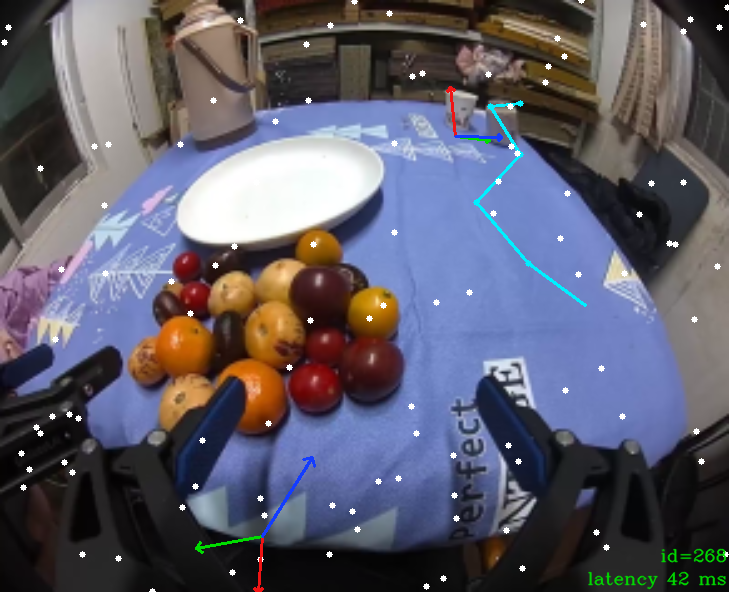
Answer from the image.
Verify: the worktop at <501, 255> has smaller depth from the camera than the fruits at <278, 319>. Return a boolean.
false
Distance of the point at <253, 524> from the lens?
11.7 cm
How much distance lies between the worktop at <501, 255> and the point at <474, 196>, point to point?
11.0 cm
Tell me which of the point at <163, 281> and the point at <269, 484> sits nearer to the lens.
the point at <269, 484>
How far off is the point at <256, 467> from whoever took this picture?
14.2 cm
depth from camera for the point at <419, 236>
27.4 cm
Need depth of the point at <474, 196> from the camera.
32.0 cm
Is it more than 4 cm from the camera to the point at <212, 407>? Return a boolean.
true
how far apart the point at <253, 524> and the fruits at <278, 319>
13.4 cm
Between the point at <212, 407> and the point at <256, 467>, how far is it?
9.1 cm
